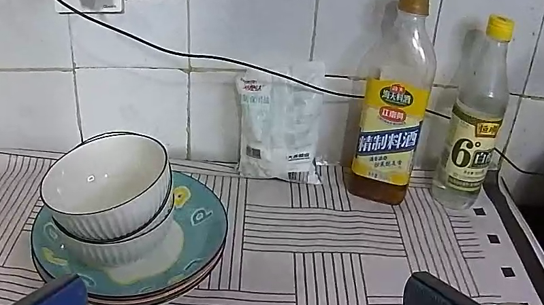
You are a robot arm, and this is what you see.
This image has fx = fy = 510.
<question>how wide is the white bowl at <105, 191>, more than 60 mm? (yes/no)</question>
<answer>yes</answer>
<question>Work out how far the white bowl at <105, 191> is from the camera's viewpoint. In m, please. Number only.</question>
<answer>0.502</answer>
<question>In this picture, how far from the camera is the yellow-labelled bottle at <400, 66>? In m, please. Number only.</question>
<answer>0.541</answer>
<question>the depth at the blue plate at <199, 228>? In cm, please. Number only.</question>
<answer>54.3</answer>
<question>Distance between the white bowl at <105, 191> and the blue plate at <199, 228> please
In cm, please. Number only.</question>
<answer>10.9</answer>
